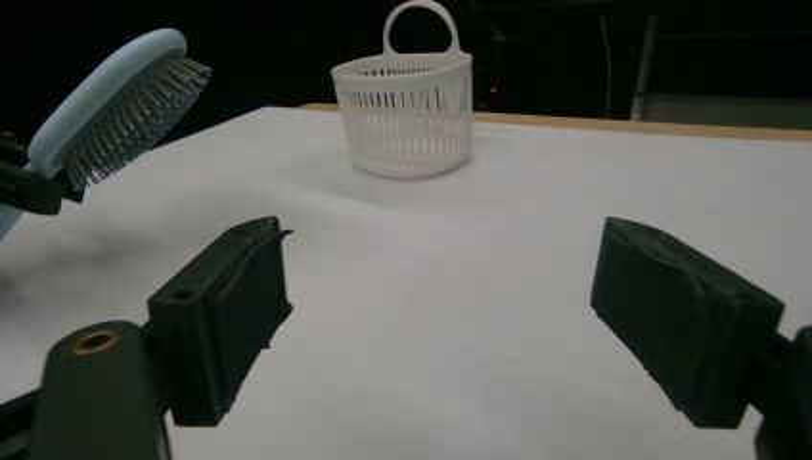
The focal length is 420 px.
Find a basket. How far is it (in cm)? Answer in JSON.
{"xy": [405, 98], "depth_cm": 33.8}
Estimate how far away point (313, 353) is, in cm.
21.3
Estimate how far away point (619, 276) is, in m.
0.09
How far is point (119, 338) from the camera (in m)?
0.06
